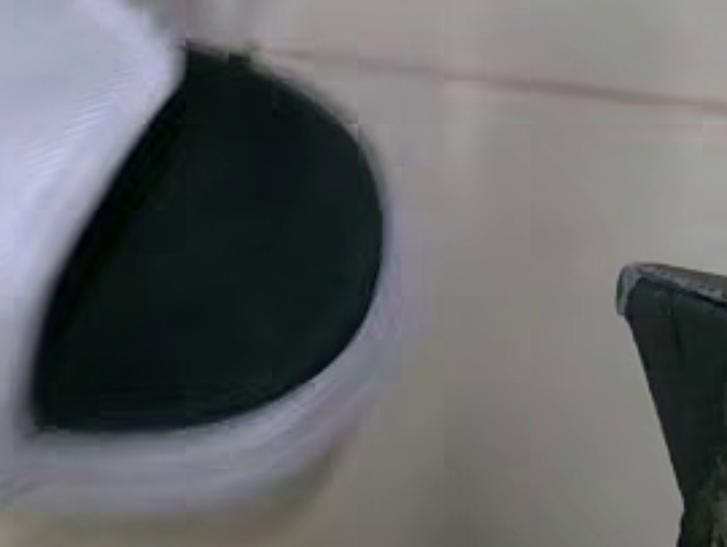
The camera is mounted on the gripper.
1. Which is closer to where the photo was taken from, the spot at pixel x=712, y=521 or the spot at pixel x=332, y=286?
spot at pixel x=712, y=521
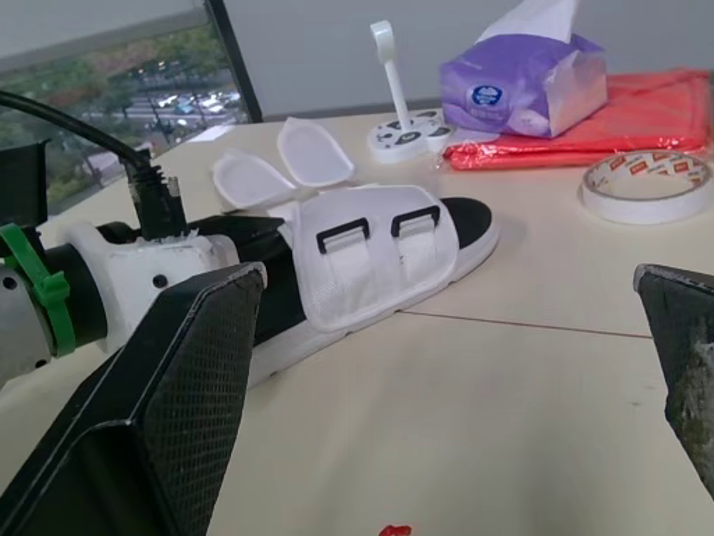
2. Which is closer to where the photo was taken from, the spot at pixel x=700, y=220 or the spot at pixel x=294, y=415?
spot at pixel x=294, y=415
